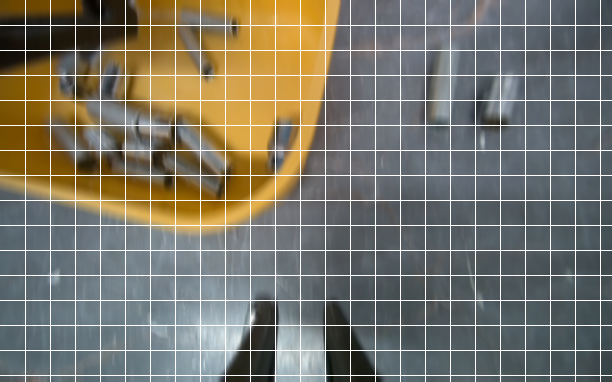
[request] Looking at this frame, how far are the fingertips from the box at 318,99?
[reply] about 8.5cm
